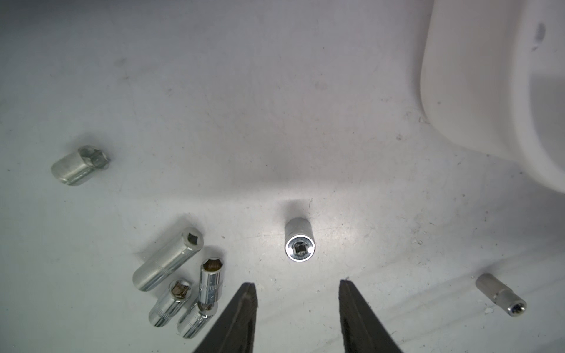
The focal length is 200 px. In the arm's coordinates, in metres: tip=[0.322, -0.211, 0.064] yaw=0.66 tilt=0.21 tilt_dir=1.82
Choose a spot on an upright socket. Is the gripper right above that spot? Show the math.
Upright socket: at (299, 244)
Where the gripper would land: (285, 249)
Error right in the picture ≈ 0.008 m
Error up in the picture ≈ 0.001 m
Picture right, in the arm's axes = (cos(yaw), sin(yaw)) = (cos(0.66), sin(0.66)) = (0.790, 0.613)
Picture up, in the arm's axes = (-sin(yaw), cos(yaw)) = (-0.613, 0.790)
Move = error right × picture right + error up × picture up = 0.008 × (0.790, 0.613) + 0.001 × (-0.613, 0.790) = (0.006, 0.006) m
Target = tip + move = (0.322, -0.211) + (0.006, 0.006) = (0.328, -0.205) m
Length of the move = √(0.006² + 0.006²) = 0.008 m
Lined up (within 0.02 m)? 0.008 < 0.02, so yes
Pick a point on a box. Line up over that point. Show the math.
Box: at (477, 91)
Where the gripper would land: (285, 249)
Error right in the picture ≈ 0.072 m
Error up in the picture ≈ 0.082 m
Picture right, in the arm's axes = (cos(yaw), sin(yaw)) = (cos(0.66), sin(0.66)) = (0.790, 0.613)
Picture up, in the arm's axes = (-sin(yaw), cos(yaw)) = (-0.613, 0.790)
Move = error right × picture right + error up × picture up = 0.072 × (0.790, 0.613) + 0.082 × (-0.613, 0.790) = (0.007, 0.109) m
Target = tip + move = (0.322, -0.211) + (0.007, 0.109) = (0.329, -0.102) m
Length of the move = √(0.007² + 0.109²) = 0.109 m
Lined up to begin with (within 0.02 m)? 0.109 ≥ 0.02, so no
